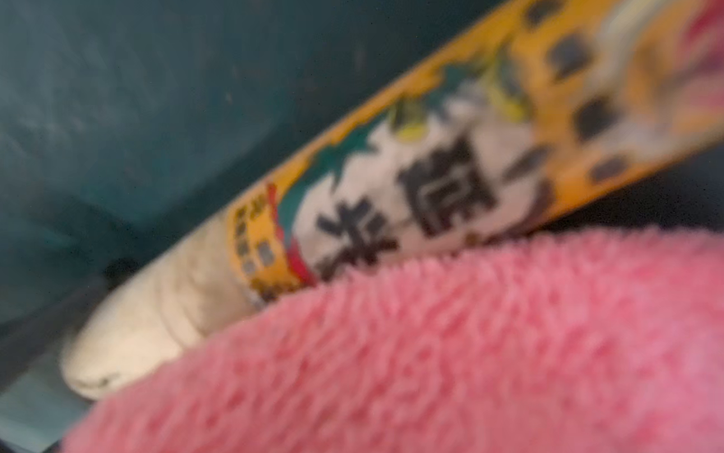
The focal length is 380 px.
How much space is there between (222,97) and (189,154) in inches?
0.58

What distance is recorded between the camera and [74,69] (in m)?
0.07

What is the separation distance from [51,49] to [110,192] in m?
0.03

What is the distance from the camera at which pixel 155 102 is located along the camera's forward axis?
7.1 cm

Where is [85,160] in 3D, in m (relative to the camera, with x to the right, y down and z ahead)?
(-0.064, -0.014, 0.081)

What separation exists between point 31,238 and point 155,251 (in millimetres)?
42

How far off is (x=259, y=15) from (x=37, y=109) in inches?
2.25

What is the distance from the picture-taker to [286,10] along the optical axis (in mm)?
60

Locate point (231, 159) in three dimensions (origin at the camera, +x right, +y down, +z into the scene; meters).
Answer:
(-0.027, -0.012, 0.075)

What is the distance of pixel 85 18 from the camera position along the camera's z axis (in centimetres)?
6.6

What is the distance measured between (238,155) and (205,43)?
0.74 inches

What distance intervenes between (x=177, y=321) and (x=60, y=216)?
5.5 centimetres

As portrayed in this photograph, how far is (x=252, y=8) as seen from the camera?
6.1cm

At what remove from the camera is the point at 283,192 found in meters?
0.06

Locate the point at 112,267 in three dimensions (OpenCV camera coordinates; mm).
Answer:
(-67, 10, 95)

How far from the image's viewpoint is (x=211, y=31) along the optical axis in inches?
2.50

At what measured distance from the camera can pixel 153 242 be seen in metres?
0.09

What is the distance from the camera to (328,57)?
63 millimetres
